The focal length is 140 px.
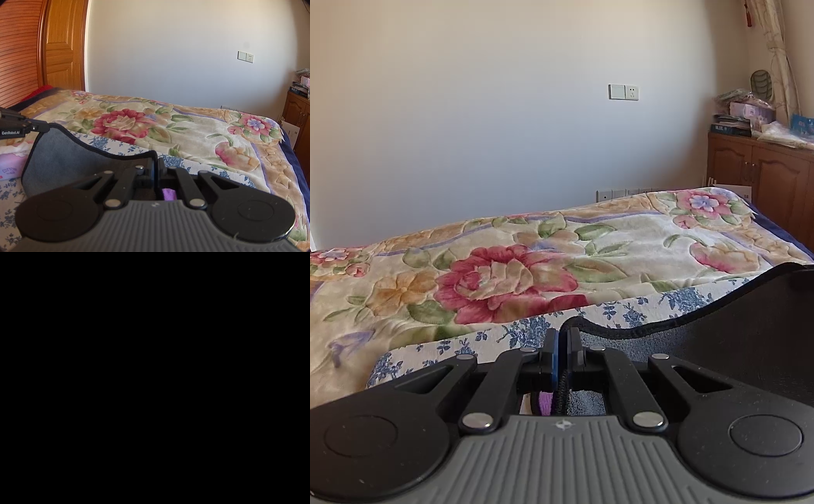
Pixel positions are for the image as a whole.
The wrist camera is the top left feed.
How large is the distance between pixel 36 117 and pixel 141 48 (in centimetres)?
126.7

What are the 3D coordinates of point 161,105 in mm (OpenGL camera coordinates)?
(31, 115, -753)

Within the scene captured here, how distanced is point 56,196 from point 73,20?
201.9 cm

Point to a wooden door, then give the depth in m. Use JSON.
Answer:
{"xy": [62, 48], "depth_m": 1.223}

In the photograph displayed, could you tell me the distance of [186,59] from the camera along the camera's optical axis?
1.307m

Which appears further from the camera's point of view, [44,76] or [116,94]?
[116,94]

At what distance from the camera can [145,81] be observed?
1.547m

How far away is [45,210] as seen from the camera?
4.0 cm

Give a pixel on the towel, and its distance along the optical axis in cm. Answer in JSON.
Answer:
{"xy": [64, 153], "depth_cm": 19.5}

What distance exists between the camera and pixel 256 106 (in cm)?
122.6

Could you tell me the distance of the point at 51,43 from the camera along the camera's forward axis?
1053 millimetres

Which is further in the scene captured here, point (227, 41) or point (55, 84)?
point (55, 84)

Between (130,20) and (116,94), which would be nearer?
(130,20)

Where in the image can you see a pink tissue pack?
(9, 166)

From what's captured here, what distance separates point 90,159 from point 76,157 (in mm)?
30

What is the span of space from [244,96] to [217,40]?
636 mm

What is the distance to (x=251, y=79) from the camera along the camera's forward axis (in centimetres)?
114.4

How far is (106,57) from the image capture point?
5.145 feet

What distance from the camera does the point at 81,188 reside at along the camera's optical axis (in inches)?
2.61

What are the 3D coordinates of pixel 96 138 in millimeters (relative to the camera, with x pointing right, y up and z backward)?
(-186, -37, -429)
